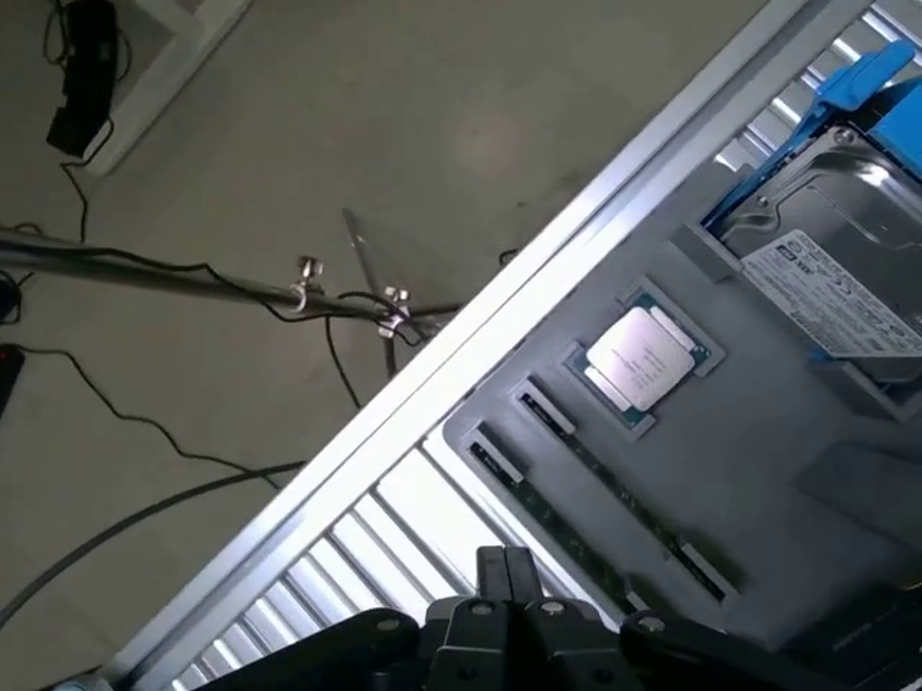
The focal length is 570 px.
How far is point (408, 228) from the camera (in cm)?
118.2
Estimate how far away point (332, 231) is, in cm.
120.8
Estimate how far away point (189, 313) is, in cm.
129.1
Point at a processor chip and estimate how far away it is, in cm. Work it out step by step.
Location: (641, 356)
Opposite edges: (606, 393), (675, 324)
Apparent size = √((675 - 606)² + (393 - 324)²) = 98 px
Real size ≈ 4.8 cm
Depth = focal length · real size / apparent size = 570 · 4.8 / 98 = 27.9 cm
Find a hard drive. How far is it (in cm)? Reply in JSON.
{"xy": [827, 236], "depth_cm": 18.2}
